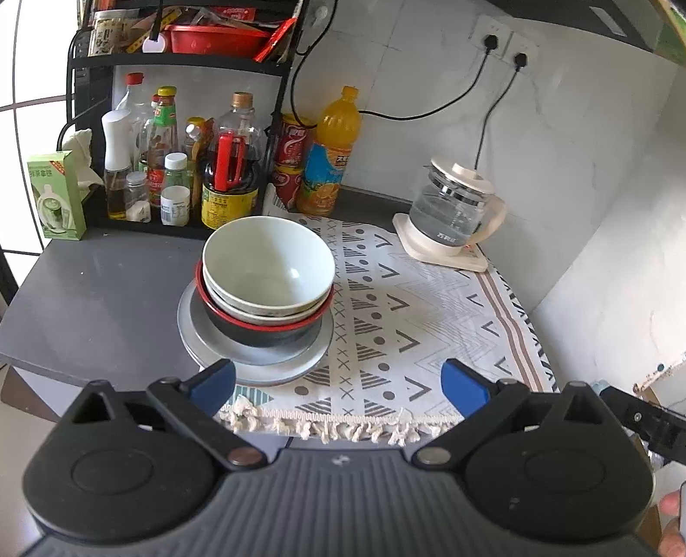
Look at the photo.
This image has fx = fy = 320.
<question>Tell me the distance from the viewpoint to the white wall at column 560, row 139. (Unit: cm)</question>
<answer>approximately 67.7 cm</answer>
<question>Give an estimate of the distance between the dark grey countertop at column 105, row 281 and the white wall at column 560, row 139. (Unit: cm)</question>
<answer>approximately 108.1 cm</answer>
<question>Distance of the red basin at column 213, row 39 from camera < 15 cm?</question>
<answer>no</answer>
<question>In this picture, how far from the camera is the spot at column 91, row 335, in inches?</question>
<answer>approximately 13.4 in</answer>
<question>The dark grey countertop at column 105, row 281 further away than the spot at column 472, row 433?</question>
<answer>yes</answer>
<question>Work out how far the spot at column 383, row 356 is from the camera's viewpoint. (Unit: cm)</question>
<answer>approximately 46.7 cm</answer>
